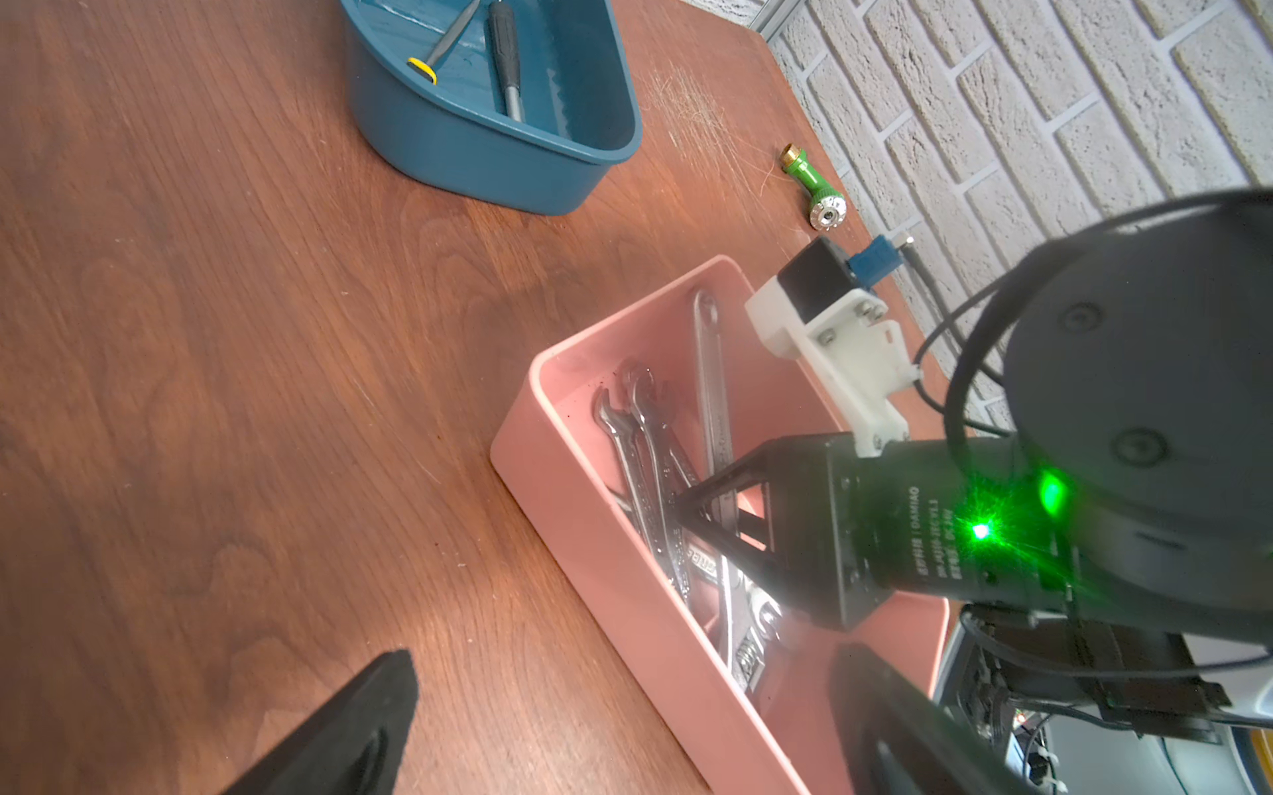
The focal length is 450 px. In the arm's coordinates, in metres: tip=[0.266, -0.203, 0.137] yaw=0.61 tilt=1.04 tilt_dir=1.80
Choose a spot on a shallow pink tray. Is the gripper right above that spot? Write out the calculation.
Shallow pink tray: pixel (766, 746)
Going straight down, the gripper lands at: (474, 643)
Offset right in the picture ~ 0.092 m
Offset up in the picture ~ -0.033 m
Picture right, in the arm's axes = (cos(yaw), sin(yaw)) = (cos(0.61), sin(0.61)) = (0.820, 0.573)
Picture up, in the arm's axes = (-sin(yaw), cos(yaw)) = (-0.573, 0.820)
Move = offset right * picture right + offset up * picture up = 0.092 * (0.820, 0.573) + (-0.033) * (-0.573, 0.820) = (0.094, 0.026) m
New position = tip + move = (0.266, -0.203) + (0.094, 0.026) = (0.360, -0.177) m
Length of the move = sqrt(0.094**2 + 0.026**2) = 0.098 m
Lined up (within 0.02 m)? 0.098 >= 0.02, so no
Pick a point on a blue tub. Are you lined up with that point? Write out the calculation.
Blue tub: pixel (444, 134)
Going straight down, the gripper lands at: (474, 643)
Offset right in the picture ~ -0.058 m
Offset up in the picture ~ 0.214 m
Picture right, in the arm's axes = (cos(yaw), sin(yaw)) = (cos(0.61), sin(0.61)) = (0.820, 0.573)
Picture up, in the arm's axes = (-sin(yaw), cos(yaw)) = (-0.573, 0.820)
Move = offset right * picture right + offset up * picture up = -0.058 * (0.820, 0.573) + 0.214 * (-0.573, 0.820) = (-0.170, 0.142) m
New position = tip + move = (0.266, -0.203) + (-0.170, 0.142) = (0.096, -0.061) m
Length of the move = sqrt((-0.170)**2 + 0.142**2) = 0.222 m
Lined up (within 0.02 m)? 0.222 >= 0.02, so no
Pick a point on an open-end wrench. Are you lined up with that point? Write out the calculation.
Open-end wrench: pixel (616, 421)
Going straight down, the gripper lands at: (474, 643)
Offset right in the picture ~ 0.066 m
Offset up in the picture ~ 0.110 m
Picture right, in the arm's axes = (cos(yaw), sin(yaw)) = (cos(0.61), sin(0.61)) = (0.820, 0.573)
Picture up, in the arm's axes = (-sin(yaw), cos(yaw)) = (-0.573, 0.820)
Move = offset right * picture right + offset up * picture up = 0.066 * (0.820, 0.573) + 0.110 * (-0.573, 0.820) = (-0.009, 0.128) m
New position = tip + move = (0.266, -0.203) + (-0.009, 0.128) = (0.257, -0.075) m
Length of the move = sqrt((-0.009)**2 + 0.128**2) = 0.128 m
Lined up (within 0.02 m)? 0.128 >= 0.02, so no
